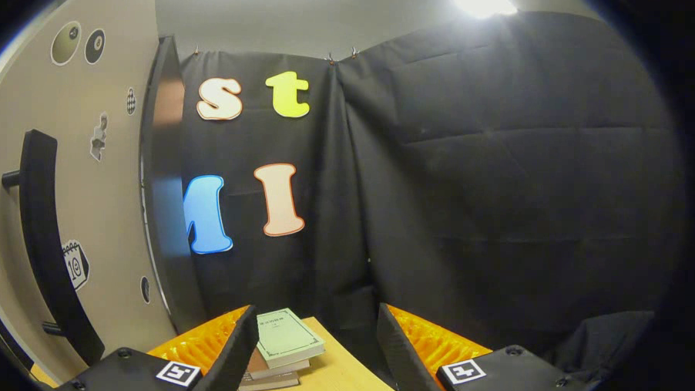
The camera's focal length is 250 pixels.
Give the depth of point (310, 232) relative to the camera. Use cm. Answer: I'd say 92.5 cm.
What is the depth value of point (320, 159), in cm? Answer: Point (320, 159) sits about 97.0 cm away.
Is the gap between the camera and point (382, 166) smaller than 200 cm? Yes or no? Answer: Yes
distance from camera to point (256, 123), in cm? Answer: Its depth is about 85.9 cm.
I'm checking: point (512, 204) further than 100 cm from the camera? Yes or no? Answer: No
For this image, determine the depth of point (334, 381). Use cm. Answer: Approximately 42.1 cm.
